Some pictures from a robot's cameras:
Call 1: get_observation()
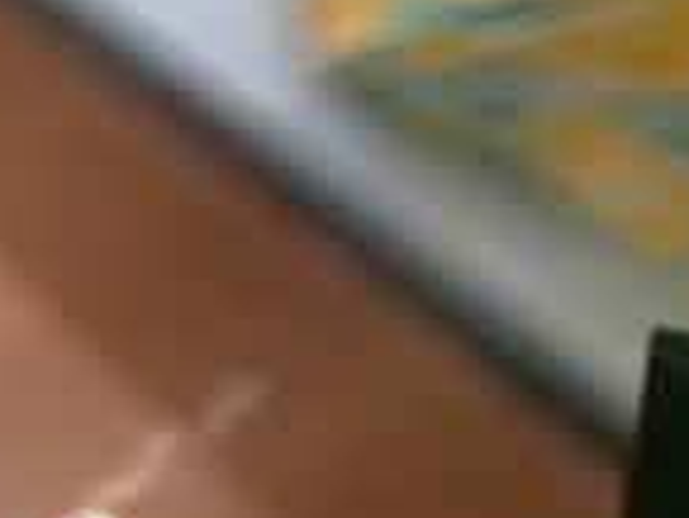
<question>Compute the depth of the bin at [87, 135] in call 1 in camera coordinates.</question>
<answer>190 mm.</answer>
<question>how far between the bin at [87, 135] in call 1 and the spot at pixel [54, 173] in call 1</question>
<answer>19 mm.</answer>
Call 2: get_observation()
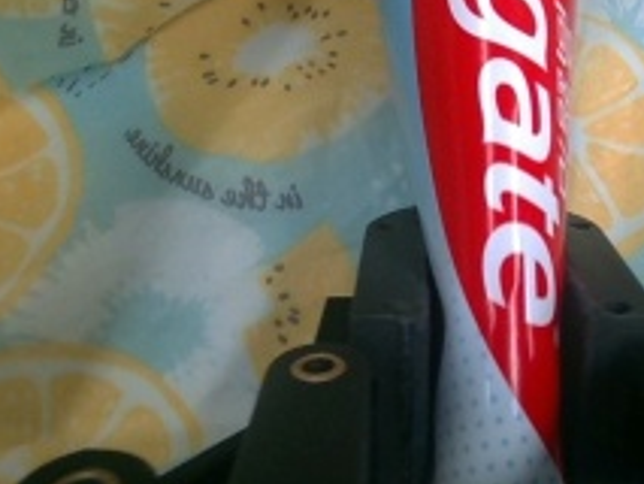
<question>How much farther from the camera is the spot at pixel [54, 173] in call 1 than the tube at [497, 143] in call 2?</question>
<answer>136 mm.</answer>
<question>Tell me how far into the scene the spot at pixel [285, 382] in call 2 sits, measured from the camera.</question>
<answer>69 mm.</answer>
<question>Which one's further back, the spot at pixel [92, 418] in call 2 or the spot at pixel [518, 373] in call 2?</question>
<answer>The spot at pixel [92, 418] in call 2.</answer>
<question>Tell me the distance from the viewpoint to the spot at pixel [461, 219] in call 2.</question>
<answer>72 mm.</answer>
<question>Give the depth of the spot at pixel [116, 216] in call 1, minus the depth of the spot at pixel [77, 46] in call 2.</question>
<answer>70 mm.</answer>
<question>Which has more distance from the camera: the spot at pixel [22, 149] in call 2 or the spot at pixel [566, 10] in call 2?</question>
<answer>The spot at pixel [22, 149] in call 2.</answer>
